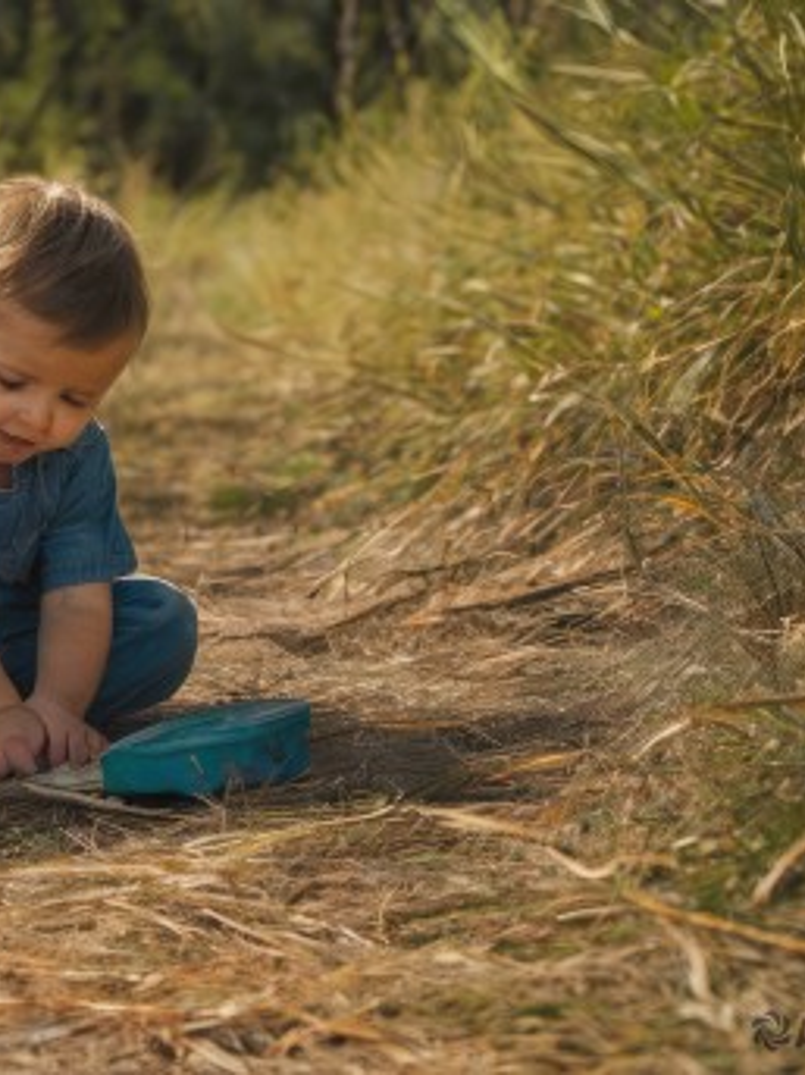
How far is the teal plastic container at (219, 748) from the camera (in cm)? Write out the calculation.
Edge pixels: (99, 774), (311, 732)
Real size ≈ 23.4 cm
Size in the image = √((311 − 99)² + (774 − 732)²) = 216 px
Focal length ≈ 2300 px
Depth = focal length × real size ÷ size in the image = 2300 × 23.4 ÷ 216 = 249.2 cm
